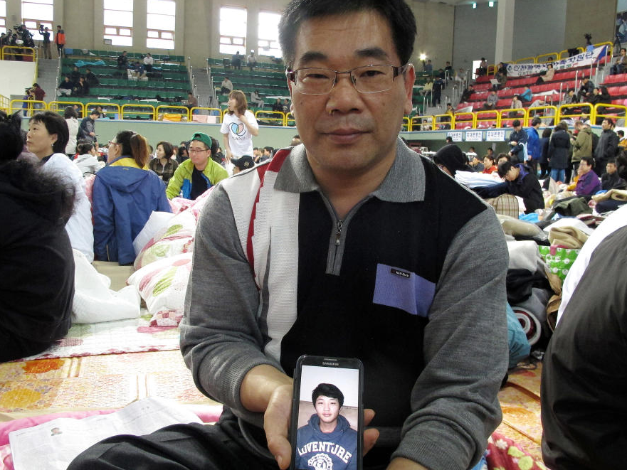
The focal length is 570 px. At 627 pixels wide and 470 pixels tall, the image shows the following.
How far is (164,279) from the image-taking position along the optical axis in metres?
3.10

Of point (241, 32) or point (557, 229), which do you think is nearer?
point (557, 229)

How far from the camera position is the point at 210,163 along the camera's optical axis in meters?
5.32

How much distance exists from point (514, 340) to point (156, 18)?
19449mm

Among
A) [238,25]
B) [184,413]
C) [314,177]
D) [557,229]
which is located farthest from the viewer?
[238,25]

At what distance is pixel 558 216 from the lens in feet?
13.6

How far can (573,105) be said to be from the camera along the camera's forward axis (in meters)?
11.7

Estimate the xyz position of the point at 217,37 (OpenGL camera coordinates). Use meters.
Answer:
(-3.30, 6.79, -19.55)

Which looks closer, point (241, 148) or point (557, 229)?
point (557, 229)

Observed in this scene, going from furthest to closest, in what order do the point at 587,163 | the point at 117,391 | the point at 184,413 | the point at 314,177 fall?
the point at 587,163
the point at 117,391
the point at 184,413
the point at 314,177

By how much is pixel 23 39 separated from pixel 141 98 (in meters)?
4.08

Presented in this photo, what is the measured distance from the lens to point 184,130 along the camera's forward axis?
45.3 feet

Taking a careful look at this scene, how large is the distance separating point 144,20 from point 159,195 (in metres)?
16.8

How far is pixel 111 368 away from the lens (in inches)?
92.0

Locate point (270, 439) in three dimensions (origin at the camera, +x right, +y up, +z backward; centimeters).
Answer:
(-7, -32, -88)

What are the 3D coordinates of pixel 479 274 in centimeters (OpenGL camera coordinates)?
(30, -7, -105)

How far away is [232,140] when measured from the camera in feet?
23.4

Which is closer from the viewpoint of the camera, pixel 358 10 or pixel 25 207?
pixel 358 10

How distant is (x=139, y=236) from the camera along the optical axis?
4.15 metres

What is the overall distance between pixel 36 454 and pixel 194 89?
17.8m

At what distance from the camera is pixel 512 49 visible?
855 inches

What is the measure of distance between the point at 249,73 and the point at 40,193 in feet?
59.1

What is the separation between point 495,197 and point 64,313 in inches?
130
